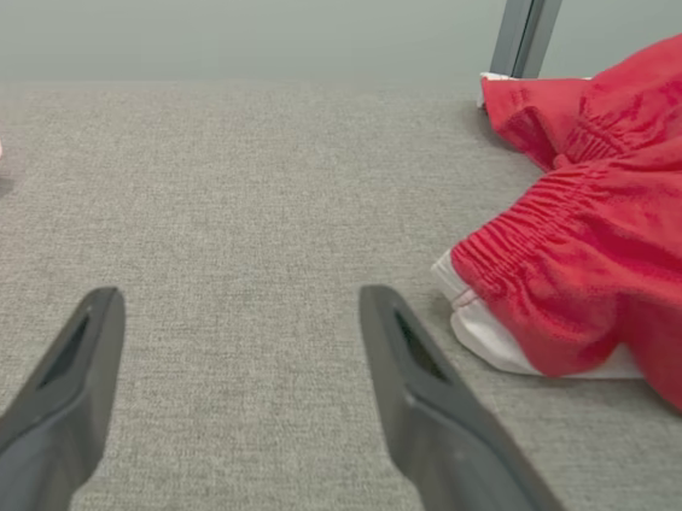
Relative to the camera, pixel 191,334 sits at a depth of 0.205 meters.
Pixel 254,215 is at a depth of 0.263 meters.
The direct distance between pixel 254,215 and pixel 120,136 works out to 0.116 meters.
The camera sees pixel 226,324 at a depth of 0.210 meters.
